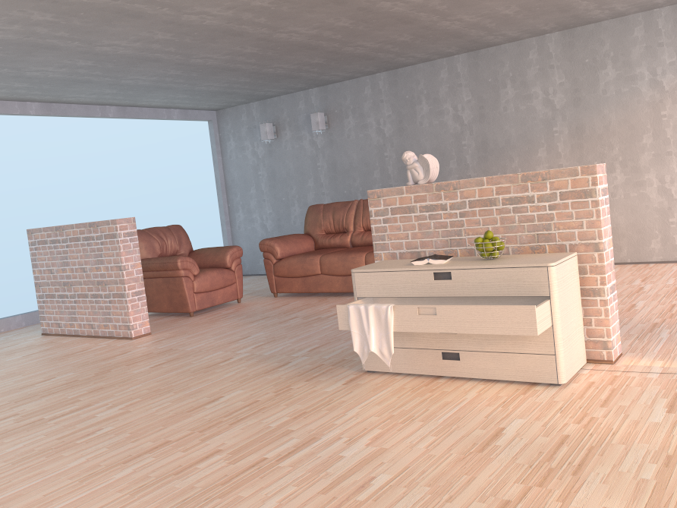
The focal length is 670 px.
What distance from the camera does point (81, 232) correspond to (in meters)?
6.08

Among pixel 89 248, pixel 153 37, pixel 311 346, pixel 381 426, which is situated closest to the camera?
pixel 381 426

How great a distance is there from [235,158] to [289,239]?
2.72 metres

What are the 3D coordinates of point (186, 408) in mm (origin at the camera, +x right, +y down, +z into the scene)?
(-821, 835, 3642)

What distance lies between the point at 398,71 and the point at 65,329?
474 centimetres

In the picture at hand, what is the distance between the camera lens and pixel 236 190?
9874 millimetres

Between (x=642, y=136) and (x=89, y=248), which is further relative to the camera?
(x=642, y=136)

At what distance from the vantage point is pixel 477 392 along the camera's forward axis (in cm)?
337

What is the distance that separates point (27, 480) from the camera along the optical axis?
2874 millimetres

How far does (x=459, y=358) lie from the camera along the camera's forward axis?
142 inches

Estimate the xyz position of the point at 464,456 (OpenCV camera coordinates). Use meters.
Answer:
(0.49, 0.78, 2.60)

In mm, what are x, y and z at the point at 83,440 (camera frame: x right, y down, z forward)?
(-1251, 914, 3307)

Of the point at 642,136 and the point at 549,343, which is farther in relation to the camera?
the point at 642,136

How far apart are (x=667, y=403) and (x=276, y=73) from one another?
18.7ft

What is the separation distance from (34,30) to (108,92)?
8.82 feet

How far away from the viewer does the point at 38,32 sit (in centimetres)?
487

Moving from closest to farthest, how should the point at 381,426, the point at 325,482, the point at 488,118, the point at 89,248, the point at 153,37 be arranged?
the point at 325,482, the point at 381,426, the point at 153,37, the point at 89,248, the point at 488,118

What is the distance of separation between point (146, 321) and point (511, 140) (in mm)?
4324

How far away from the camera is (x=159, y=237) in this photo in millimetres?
7263

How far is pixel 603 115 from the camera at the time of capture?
22.5 feet

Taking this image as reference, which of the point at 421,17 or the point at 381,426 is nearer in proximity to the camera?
the point at 381,426

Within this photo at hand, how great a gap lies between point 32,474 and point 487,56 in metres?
6.27

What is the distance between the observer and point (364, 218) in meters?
7.43
